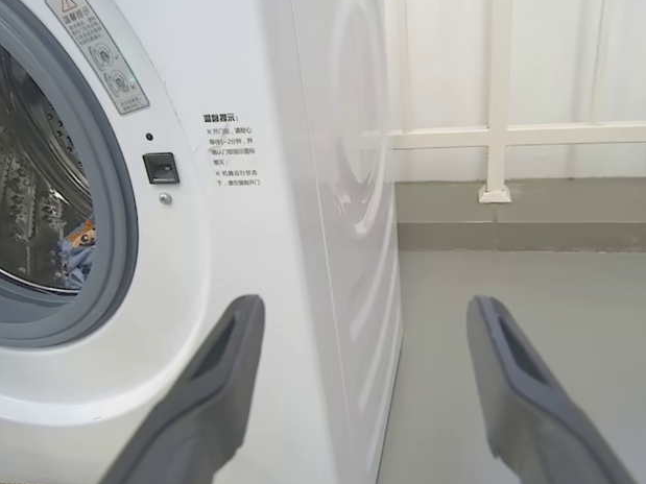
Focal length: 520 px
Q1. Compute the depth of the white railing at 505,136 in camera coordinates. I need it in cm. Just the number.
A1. 108.0

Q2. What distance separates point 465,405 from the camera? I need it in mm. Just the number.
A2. 718

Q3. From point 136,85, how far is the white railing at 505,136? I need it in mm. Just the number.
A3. 923

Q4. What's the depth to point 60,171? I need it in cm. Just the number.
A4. 67.8

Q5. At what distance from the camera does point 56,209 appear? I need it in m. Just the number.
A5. 0.632

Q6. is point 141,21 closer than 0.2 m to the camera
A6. No

